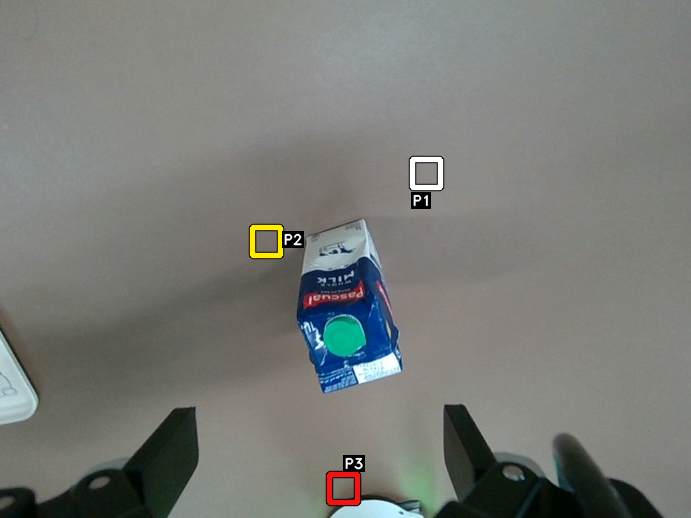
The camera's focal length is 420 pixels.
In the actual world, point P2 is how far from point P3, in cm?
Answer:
42.8
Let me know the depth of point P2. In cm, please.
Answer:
51.0
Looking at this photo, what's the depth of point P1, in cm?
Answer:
48.7
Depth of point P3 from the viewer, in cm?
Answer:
66.4
